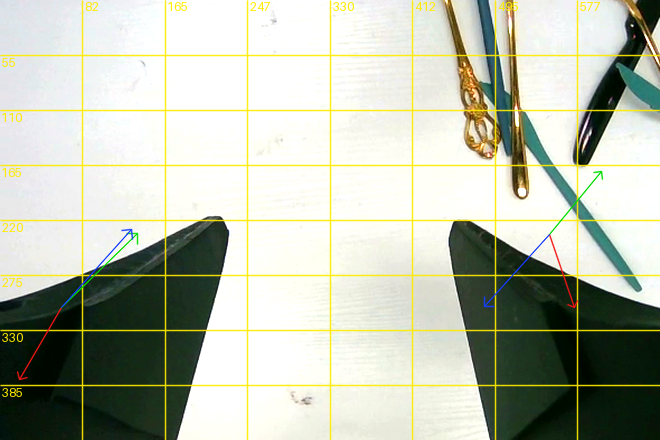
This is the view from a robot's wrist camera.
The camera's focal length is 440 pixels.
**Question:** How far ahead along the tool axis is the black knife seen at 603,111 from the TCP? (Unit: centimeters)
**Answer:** 14.6 cm

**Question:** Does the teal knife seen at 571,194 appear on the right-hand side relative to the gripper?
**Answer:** yes

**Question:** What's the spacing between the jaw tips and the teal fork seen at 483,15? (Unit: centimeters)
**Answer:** 21.6 cm

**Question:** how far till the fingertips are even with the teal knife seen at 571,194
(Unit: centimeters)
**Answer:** 10.6 cm

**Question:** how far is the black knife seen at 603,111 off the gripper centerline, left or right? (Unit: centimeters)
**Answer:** right by 17.8 cm

